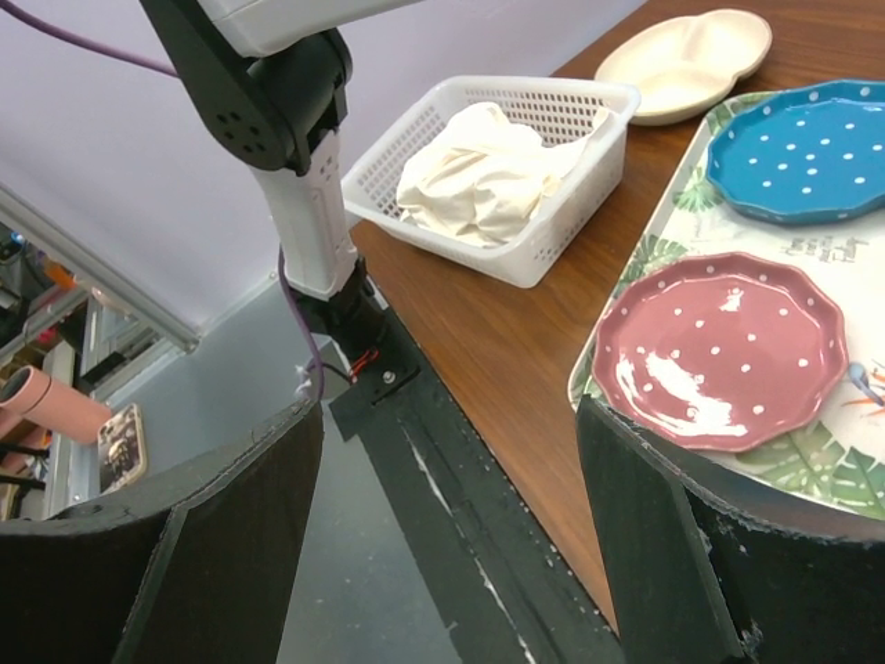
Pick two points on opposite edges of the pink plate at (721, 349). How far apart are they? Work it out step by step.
Physical size ≈ 19.1 cm
Opposite edges: (632, 285), (813, 414)
Size in pixels = √((813 - 632)² + (414 - 285)²) = 222 px
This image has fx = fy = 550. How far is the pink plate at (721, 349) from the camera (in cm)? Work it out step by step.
Depth = focal length × physical size / size in pixels = 550 × 19.1 / 222 = 47.3 cm
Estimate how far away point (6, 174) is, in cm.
65.6
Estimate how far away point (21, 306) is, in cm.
137.0
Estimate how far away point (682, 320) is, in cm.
49.5
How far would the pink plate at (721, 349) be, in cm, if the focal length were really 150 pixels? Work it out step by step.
Depth = focal length × physical size / size in pixels = 150 × 19.1 / 222 = 12.9 cm
